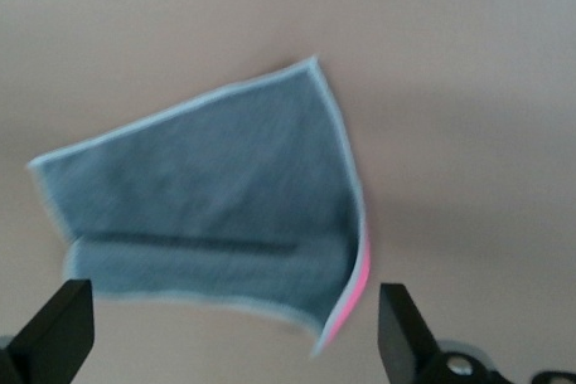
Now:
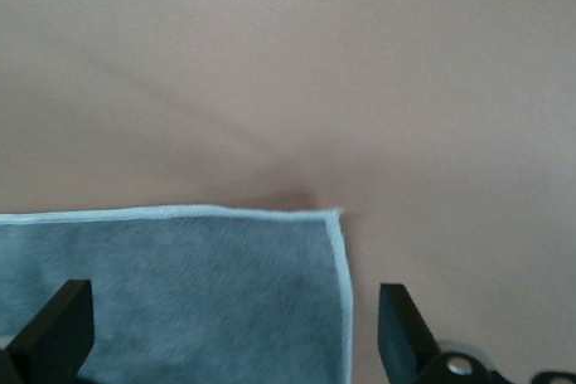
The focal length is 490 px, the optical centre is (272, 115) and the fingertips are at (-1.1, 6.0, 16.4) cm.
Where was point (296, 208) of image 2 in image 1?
[287, 65]
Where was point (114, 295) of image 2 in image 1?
[178, 172]
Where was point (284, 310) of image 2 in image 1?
[297, 144]
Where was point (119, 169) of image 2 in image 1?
[156, 81]
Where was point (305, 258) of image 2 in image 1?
[302, 102]
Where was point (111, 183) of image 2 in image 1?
[153, 93]
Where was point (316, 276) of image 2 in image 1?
[313, 112]
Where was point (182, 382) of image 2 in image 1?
[242, 219]
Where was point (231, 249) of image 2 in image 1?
[250, 113]
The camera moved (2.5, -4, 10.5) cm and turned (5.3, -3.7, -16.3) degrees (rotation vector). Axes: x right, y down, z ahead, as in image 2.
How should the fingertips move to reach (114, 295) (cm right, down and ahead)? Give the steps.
Same point in image 1: (178, 172)
Lens distortion: small
Without the rotation = (178, 172) rotated by (-5.3, 3.7, 16.3) degrees = (190, 193)
Disparity in y = 193 - 295 = -102 px
Pixels from centre = 193 - 115 = 78 px
Depth = (focal length * move down - pixels from centre * move ahead) / disparity = (490 * (-4) - 78 * 10.5) / (-102) = (-1960 - 819) / (-102) = -2779 / (-102) = 27.2 cm
Right of the camera = (x - centre x) * depth / focal length = (114 - 272) * 27.2 / 490 = -8.8 cm
Down from the camera = (y - centre y) * depth / focal length = (295 - 115) * 27.2 / 490 = 10.0 cm
Offset = (right, down, depth) - fingertips = (-8.8, 10.0, 27.2) - (-1.1, 6.0, 16.4) = (-7.7, 4.0, 10.8) cm
Between the fingers? no
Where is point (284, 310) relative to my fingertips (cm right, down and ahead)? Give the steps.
Same point in image 1: (297, 144)
Lens distortion: small
Without the rotation = (297, 144) rotated by (-5.3, 3.7, 16.3) degrees = (313, 200)
Disparity in y = 200 - 310 = -110 px
Pixels from centre = 200 - 115 = 85 px
Depth = (focal length * move down - pixels from centre * move ahead) / disparity = (490 * (-4) - 85 * 10.5) / (-110) = (-1960 - 892.5) / (-110) = -2852.5 / (-110) = 25.9 cm
Right of the camera = (x - centre x) * depth / focal length = (284 - 272) * 25.9 / 490 = 0.6 cm
Down from the camera = (y - centre y) * depth / focal length = (310 - 115) * 25.9 / 490 = 10.3 cm
Offset = (right, down, depth) - fingertips = (0.6, 10.3, 25.9) - (-1.1, 6.0, 16.4) = (1.7, 4.3, 9.5) cm
Between the fingers? no
